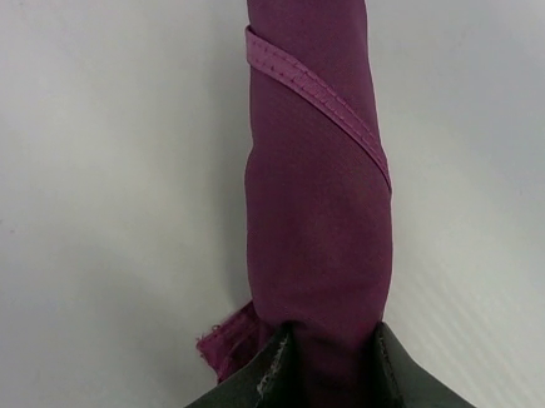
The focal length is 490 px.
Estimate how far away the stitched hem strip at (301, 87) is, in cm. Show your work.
Real size ≈ 5.6 cm
Opposite edges: (245, 37), (386, 162)
Size in pixels = sqrt((386 - 245)^2 + (162 - 37)^2) = 188 px
Distance from the camera = focal length * real size / size in pixels = 490 * 5.6 / 188 = 14.6 cm
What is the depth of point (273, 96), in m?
0.144
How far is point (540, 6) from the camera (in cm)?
21.6
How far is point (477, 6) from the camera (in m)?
0.206
